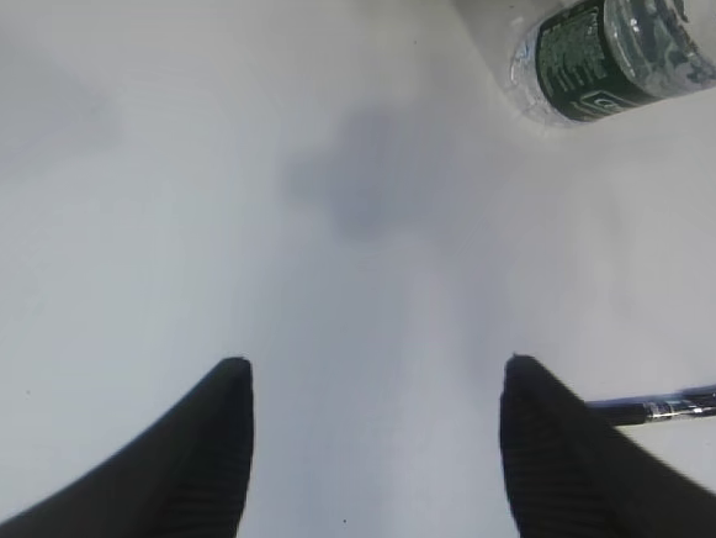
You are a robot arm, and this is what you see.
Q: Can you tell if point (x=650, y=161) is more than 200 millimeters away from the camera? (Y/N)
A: Y.
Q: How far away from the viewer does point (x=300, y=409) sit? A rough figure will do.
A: 30 centimeters.
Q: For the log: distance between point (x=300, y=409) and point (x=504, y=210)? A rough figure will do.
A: 15 centimeters.
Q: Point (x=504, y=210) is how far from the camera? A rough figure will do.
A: 33 centimeters.
